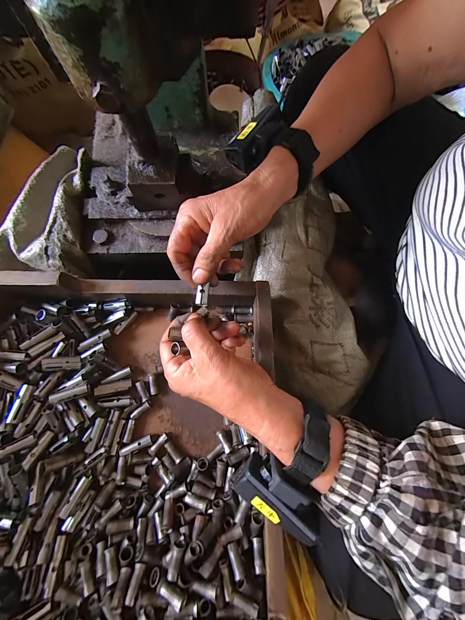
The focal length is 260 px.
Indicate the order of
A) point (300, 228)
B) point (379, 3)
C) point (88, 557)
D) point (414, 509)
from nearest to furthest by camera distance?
1. point (414, 509)
2. point (88, 557)
3. point (300, 228)
4. point (379, 3)

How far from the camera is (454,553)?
18.7cm

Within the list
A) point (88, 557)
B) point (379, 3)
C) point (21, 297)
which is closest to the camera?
point (88, 557)

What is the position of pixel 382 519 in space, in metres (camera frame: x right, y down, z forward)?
(0.109, 0.150, 0.200)

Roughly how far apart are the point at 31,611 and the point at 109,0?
1.503 feet

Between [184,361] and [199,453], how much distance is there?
5.41 inches

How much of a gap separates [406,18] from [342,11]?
0.700 m

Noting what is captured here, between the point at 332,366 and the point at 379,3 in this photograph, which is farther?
the point at 379,3

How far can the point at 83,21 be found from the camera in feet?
0.412

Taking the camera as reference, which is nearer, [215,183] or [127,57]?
[127,57]

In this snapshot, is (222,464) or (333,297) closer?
(222,464)

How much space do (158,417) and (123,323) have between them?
12.3 centimetres

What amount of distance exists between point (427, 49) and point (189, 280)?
0.987ft

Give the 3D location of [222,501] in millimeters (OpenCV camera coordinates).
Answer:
(-10, 189, 275)

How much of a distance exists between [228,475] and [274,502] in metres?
0.088

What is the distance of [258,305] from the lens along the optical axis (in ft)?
0.964

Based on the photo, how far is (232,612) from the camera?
0.810ft

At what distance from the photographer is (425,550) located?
18.5cm

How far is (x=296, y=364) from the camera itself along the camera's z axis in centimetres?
33.9

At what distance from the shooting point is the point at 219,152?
1.161 feet

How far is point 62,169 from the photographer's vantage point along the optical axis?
1.117 feet

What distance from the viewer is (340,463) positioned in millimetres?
210

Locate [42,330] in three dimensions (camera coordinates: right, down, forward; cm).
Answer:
(-21.7, 2.1, 29.6)
